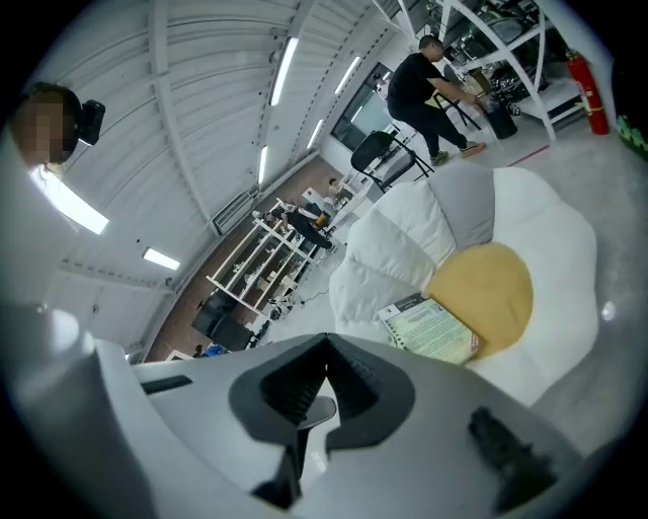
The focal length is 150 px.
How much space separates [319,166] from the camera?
235.26 inches

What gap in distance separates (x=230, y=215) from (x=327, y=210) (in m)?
3.26

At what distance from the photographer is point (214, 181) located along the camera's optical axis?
3115 mm

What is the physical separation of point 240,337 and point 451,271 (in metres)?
3.54

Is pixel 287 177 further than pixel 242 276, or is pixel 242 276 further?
pixel 287 177

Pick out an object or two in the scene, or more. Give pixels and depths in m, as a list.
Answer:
- book (430, 327): 0.387 m

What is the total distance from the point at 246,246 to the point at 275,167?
10.813ft

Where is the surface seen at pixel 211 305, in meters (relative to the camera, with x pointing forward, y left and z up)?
(3.834, 3.369, -1.414)

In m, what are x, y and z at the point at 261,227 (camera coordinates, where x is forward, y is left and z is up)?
(4.841, 2.103, 1.002)

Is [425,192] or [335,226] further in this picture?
[335,226]

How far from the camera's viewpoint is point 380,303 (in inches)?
22.28

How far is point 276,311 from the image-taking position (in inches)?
155.45

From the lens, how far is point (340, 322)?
1.873 feet

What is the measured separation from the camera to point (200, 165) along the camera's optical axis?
238.0 cm

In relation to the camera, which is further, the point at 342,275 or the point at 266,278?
the point at 266,278

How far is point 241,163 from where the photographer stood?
3.59 metres

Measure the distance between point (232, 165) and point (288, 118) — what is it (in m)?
2.18

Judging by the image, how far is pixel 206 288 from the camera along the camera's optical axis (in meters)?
4.06
